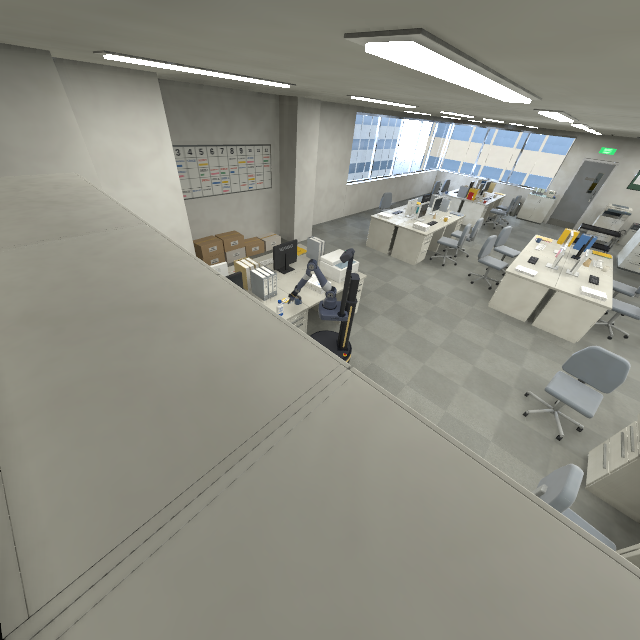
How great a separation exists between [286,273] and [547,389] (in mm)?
3295

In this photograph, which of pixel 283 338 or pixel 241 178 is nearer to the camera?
pixel 283 338

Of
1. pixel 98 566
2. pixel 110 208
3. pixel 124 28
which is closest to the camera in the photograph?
pixel 98 566

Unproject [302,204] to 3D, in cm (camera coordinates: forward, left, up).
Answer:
(593.6, 38.9, 256.6)

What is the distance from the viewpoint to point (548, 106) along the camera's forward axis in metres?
1.531

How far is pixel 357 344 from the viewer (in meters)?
3.771

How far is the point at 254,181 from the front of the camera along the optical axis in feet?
17.531

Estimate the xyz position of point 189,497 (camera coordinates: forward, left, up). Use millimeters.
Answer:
(313, 153, -208)

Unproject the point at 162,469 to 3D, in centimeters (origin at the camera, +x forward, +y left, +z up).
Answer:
(33.4, 19.7, -18.7)

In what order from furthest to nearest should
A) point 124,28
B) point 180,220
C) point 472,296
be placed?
point 472,296 → point 180,220 → point 124,28

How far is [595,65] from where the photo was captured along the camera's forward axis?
0.564 m

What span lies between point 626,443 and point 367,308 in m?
3.125

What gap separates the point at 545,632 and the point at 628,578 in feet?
0.419

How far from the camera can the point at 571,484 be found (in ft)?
5.285

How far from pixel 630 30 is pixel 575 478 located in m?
2.193

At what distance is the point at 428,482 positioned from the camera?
349mm

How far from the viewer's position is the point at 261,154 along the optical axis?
17.001 feet

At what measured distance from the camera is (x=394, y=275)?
216.63 inches

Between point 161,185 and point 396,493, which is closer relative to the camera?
point 396,493

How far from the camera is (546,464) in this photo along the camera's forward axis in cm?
264.6

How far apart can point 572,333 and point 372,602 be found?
5.545 m

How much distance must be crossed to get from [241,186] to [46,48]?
3.926 m

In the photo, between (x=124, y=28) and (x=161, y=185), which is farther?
(x=161, y=185)
